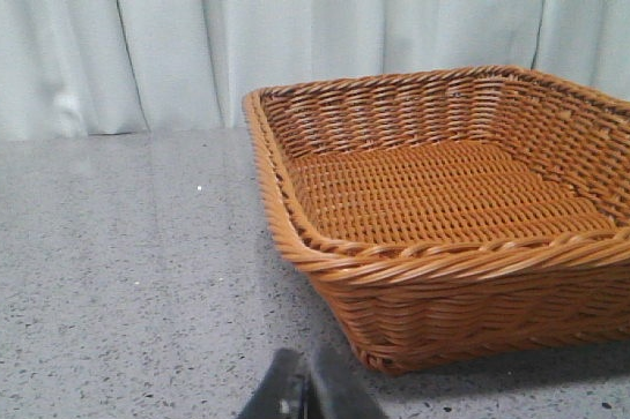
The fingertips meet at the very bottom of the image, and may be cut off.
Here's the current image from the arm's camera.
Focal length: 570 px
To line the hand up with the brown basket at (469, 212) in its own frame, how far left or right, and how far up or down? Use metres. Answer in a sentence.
The alignment correction needed for the brown basket at (469, 212) in the gripper frame is 0.108 m right and 0.029 m down.
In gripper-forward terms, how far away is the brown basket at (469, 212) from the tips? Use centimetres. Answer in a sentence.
Measured along the approach axis, the fingertips are short of the brown basket at (469, 212) by 24.3 cm.
